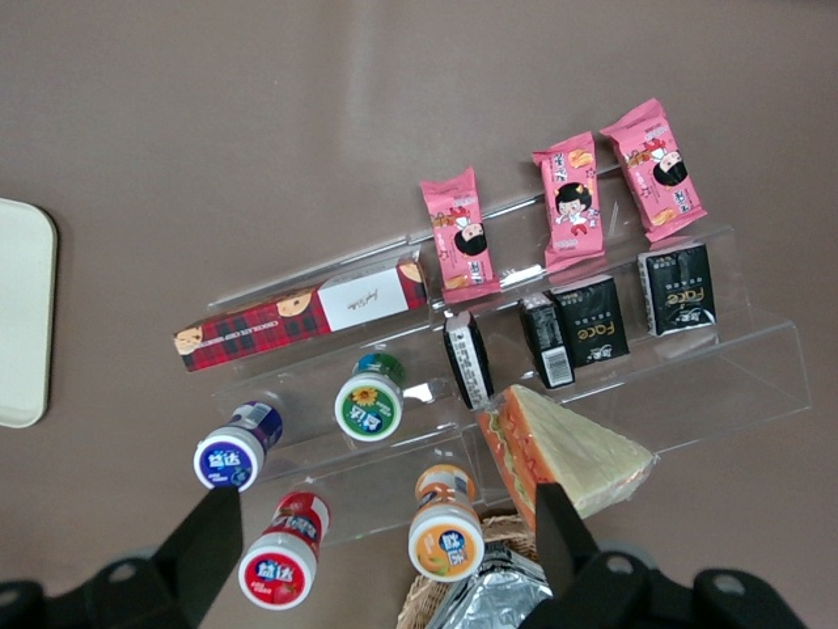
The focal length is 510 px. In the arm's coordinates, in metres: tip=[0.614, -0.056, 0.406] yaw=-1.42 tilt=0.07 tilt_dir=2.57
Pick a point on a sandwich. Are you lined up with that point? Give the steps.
Sandwich: pixel (564, 452)
Going straight down, the gripper lands at: (434, 297)
Error right in the image ~ 0.098 m
Error up in the image ~ -0.084 m
Image right, in the arm's axes = (cos(yaw), sin(yaw)) = (cos(-1.42), sin(-1.42)) = (0.150, -0.989)
Image up, in the arm's axes = (-sin(yaw), cos(yaw)) = (0.989, 0.150)
Move = error right * image right + error up * image up = 0.098 * (0.150, -0.989) + (-0.084) * (0.989, 0.150) = (-0.068, -0.110) m
Target = tip + move = (0.614, -0.056) + (-0.068, -0.110) = (0.546, -0.166) m
Length of the move = sqrt((-0.068)**2 + (-0.110)**2) = 0.129 m
Lined up (within 0.02 m)? 0.129 >= 0.02, so no
